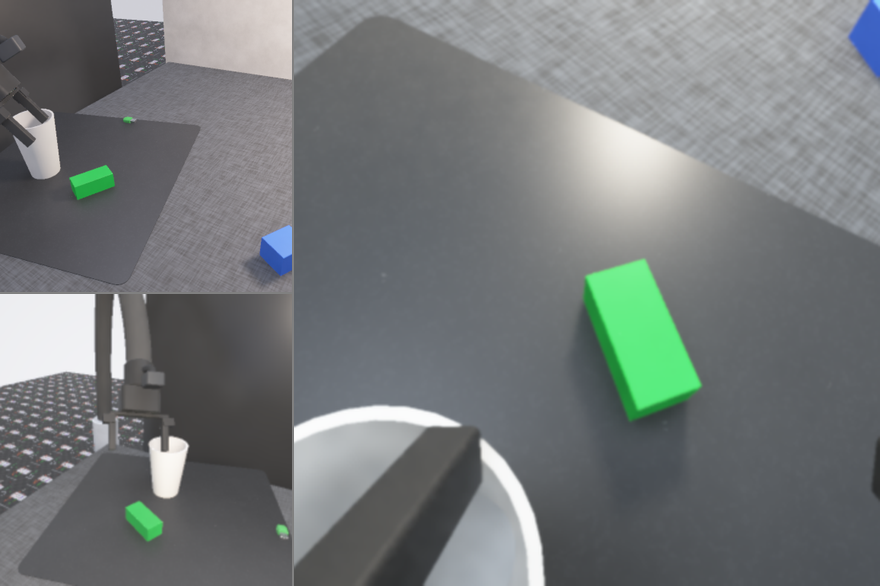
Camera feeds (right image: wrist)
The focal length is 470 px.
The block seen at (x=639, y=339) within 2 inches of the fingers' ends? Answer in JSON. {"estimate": false}
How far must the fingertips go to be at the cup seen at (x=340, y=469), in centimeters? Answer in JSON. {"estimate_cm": 9.6}
